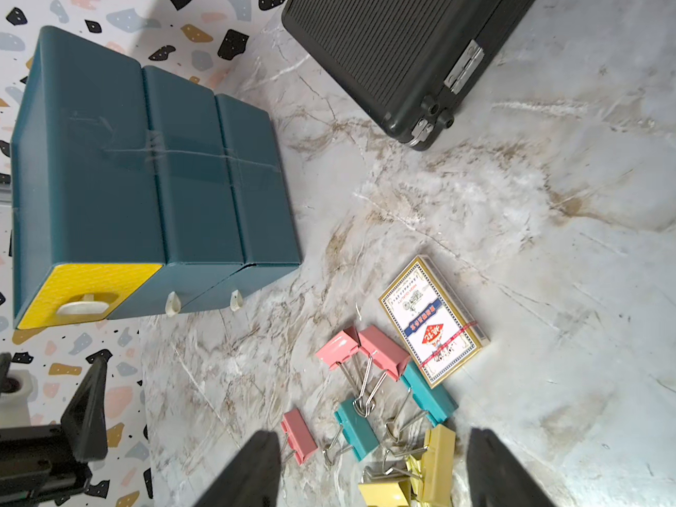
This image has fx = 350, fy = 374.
[request] Which would the camera see as farther away: the surface at (658, 314) or the surface at (39, 59)?
[reply] the surface at (39, 59)
[request] How much distance separates the camera from the surface at (56, 182)?
[reply] 285 millimeters
[request] Which is farther away in this picture, the surface at (471, 54) or the surface at (16, 130)?
[reply] the surface at (16, 130)
[request] How far is the surface at (544, 423) from where the picture was taken?
[reply] 239 millimeters
[request] Distance of the surface at (56, 182) relative to the surface at (39, 59)?
[reply] 114 millimeters
[request] How far from the camera would you say the surface at (433, 100) is?
[reply] 251 millimeters
[request] How far do you reckon the surface at (433, 100) is from the surface at (658, 314)?
[reply] 198 millimeters
